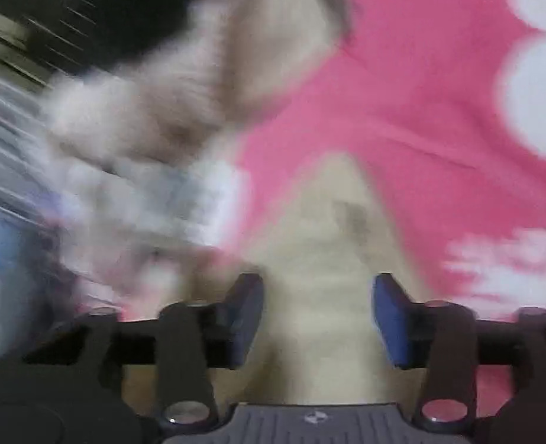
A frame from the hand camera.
[request] Say the depth of the spot at pixel (419,244). Give it in mm. Don't use digits.
[reply] Two hundred sixteen millimetres
[request] Which is closer to the camera if you compare the spot at pixel (442,312) and the spot at pixel (29,108)?
[reply] The spot at pixel (442,312)
[request] What depth would a depth sensor at the camera report for the spot at pixel (156,84)? Give it in mm. Don't use digits.
[reply] Four hundred thirty-three millimetres
[request] Measure how far the spot at pixel (2,232) and the spot at pixel (532,59) are from each other. Give it in mm. Don't use digits.
[reply] One thousand nine hundred forty-one millimetres
[request] I'm trying to figure out if the spot at pixel (2,232) or the spot at pixel (532,59) is closer to the camera. Which?
[reply] The spot at pixel (532,59)
